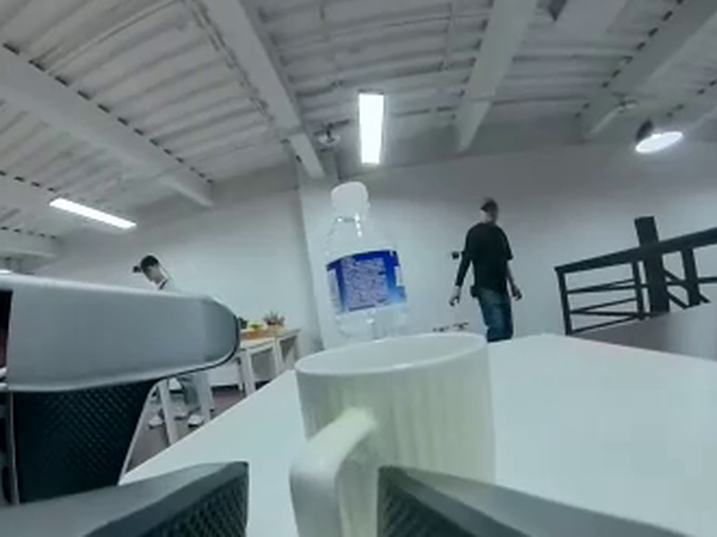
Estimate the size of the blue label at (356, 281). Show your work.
Physical size ≈ 5.7 cm
Edge pixels: (331, 286), (401, 275)
Size in the image = √((401 − 331)² + (286 − 275)²) = 71 px
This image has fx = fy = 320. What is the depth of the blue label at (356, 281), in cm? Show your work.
Depth = focal length × physical size ÷ size in the image = 320 × 5.7 ÷ 71 = 25.7 cm
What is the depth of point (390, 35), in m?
2.111
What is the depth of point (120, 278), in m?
4.452
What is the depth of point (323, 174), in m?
3.826
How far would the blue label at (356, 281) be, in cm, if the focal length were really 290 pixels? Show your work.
Depth = focal length × physical size ÷ size in the image = 290 × 5.7 ÷ 71 = 23.3 cm
